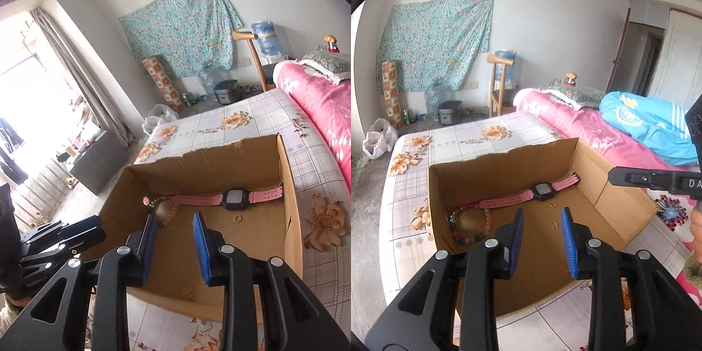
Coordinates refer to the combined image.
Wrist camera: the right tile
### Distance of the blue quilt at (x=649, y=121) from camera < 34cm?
no

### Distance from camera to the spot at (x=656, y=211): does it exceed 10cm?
yes

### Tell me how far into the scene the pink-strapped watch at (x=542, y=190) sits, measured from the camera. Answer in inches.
around 13.5in

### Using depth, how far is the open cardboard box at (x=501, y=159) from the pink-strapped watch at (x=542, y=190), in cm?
around 11.4cm

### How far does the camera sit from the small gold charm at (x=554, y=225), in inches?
around 11.7in

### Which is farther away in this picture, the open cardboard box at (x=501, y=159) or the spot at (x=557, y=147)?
the spot at (x=557, y=147)

